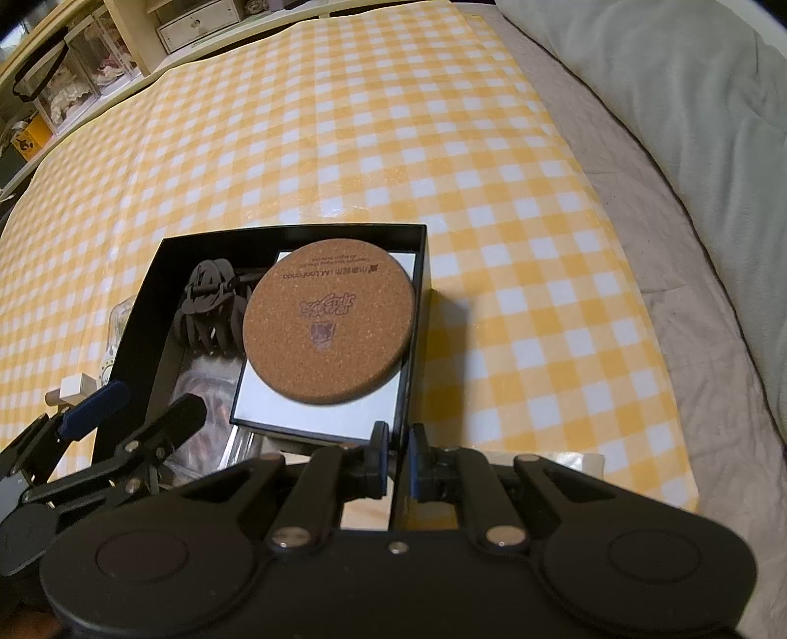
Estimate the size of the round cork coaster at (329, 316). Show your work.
Actual size: about 9.6 cm
Edge pixels: (276, 390), (382, 249)
Apparent size = sqrt((382 - 276)^2 + (390 - 249)^2) = 176 px
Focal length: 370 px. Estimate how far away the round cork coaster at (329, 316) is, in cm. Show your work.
Distance = focal length * actual size / apparent size = 370 * 9.6 / 176 = 20.2 cm
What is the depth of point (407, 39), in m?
0.378
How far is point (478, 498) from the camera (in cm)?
6.6
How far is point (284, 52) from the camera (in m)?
0.394
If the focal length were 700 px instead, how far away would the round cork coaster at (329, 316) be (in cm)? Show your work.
Distance = focal length * actual size / apparent size = 700 * 9.6 / 176 = 38.2 cm
